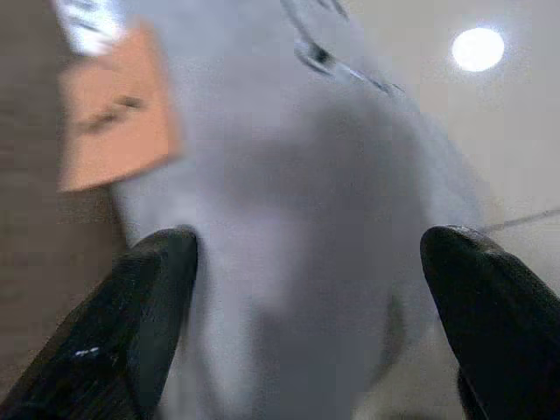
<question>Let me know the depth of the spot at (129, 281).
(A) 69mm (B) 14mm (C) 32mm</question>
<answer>(A)</answer>
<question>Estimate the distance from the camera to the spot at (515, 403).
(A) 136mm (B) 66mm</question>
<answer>(B)</answer>
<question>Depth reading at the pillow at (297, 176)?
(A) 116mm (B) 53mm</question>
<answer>(A)</answer>
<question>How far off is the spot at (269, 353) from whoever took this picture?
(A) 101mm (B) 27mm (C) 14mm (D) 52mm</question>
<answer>(A)</answer>
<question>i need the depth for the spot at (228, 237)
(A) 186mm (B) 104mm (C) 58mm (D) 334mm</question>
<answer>(B)</answer>
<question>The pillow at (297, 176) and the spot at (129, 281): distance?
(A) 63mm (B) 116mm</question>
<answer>(A)</answer>
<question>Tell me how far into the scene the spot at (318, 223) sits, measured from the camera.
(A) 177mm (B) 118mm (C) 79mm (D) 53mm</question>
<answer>(B)</answer>
